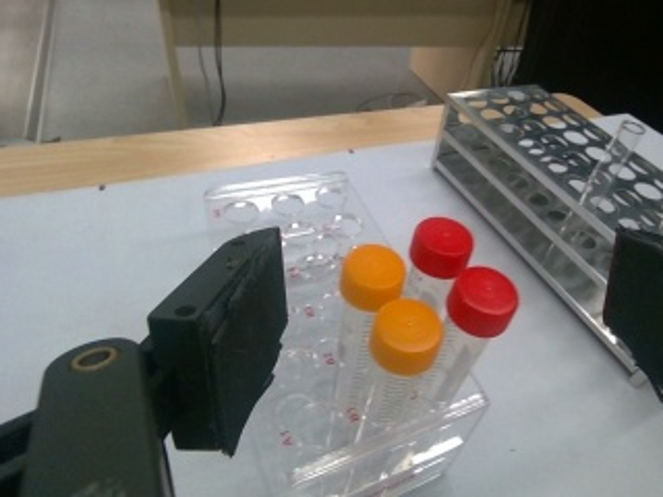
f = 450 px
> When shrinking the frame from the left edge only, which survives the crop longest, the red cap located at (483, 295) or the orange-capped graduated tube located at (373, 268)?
the red cap
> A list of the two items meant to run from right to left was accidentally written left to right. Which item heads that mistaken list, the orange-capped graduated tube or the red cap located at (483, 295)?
the orange-capped graduated tube
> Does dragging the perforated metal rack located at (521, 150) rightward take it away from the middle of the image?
yes
